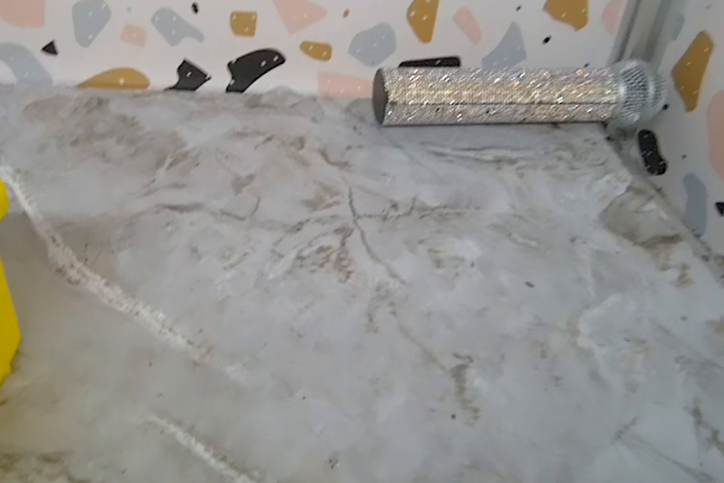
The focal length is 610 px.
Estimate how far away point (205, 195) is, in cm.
36.2
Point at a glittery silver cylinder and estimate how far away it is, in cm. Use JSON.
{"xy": [417, 96], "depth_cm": 43.1}
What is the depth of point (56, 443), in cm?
22.9
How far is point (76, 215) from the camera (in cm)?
33.7
